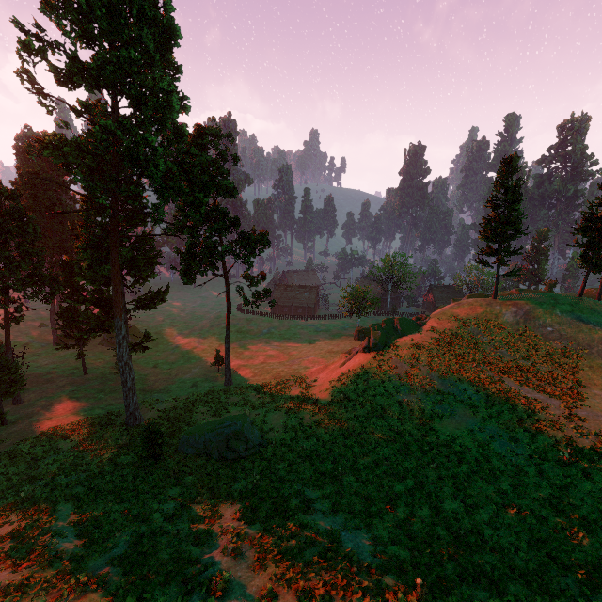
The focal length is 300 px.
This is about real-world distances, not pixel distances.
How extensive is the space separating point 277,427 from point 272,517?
431 inches

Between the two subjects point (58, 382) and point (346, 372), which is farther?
point (58, 382)

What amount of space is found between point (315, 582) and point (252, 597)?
7.61 feet

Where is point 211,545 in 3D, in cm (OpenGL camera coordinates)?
(-402, -1092, -1347)

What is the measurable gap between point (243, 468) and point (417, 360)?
17562 mm

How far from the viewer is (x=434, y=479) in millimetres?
17391

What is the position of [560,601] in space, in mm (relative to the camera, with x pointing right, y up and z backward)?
(8993, -10429, -10445)

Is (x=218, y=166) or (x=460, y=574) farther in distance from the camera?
(x=218, y=166)

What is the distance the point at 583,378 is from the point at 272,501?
27.0m

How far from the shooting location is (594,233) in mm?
33281

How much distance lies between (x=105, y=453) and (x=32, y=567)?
1206cm

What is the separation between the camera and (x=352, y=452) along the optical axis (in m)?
21.0

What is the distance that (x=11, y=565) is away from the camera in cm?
1264

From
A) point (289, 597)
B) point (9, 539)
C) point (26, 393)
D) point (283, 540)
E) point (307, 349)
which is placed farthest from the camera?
point (307, 349)

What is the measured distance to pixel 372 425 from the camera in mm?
23203

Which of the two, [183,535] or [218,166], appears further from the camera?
[218,166]

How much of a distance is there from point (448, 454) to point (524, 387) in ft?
32.9

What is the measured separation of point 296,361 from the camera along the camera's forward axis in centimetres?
4575

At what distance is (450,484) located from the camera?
16.7 m

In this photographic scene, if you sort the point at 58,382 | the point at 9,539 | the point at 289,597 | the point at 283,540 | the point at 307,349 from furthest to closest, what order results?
the point at 307,349, the point at 58,382, the point at 9,539, the point at 283,540, the point at 289,597

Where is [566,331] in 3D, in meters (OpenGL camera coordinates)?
(26.82, -3.08, -30.38)

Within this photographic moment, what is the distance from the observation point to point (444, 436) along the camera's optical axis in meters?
20.4

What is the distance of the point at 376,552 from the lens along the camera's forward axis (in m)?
12.9
